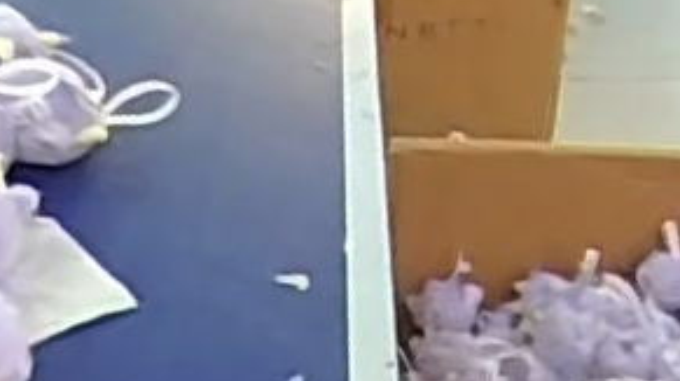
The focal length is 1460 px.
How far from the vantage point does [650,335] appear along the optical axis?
1.19 m

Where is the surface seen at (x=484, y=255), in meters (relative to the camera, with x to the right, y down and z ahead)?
(0.127, 0.057, 1.276)

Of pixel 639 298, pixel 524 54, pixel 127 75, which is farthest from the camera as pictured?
pixel 524 54

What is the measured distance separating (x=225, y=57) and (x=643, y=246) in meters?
0.61

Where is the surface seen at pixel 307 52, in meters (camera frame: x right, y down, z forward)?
(-0.018, -0.075, 0.808)

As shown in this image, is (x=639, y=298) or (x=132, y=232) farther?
(x=639, y=298)

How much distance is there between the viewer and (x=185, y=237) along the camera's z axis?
0.65m

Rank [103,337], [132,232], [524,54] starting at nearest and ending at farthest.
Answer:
1. [103,337]
2. [132,232]
3. [524,54]

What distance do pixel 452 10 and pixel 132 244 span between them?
42.53 inches

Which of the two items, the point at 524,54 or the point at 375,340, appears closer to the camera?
the point at 375,340

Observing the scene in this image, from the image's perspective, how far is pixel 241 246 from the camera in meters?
0.65

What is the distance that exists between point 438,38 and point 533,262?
1.631ft

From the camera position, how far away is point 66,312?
601 mm

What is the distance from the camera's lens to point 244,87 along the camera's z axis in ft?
2.51

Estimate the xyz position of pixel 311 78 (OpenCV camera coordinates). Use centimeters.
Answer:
(-1.5, -5.9, 78.3)

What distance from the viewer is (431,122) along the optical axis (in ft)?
5.88

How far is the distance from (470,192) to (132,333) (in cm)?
68.4

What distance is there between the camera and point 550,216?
1.26 metres

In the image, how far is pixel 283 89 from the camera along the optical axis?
772mm

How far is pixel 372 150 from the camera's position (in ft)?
2.42

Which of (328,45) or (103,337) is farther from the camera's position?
(328,45)

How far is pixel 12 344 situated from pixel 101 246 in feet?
0.33

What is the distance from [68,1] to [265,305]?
319 mm
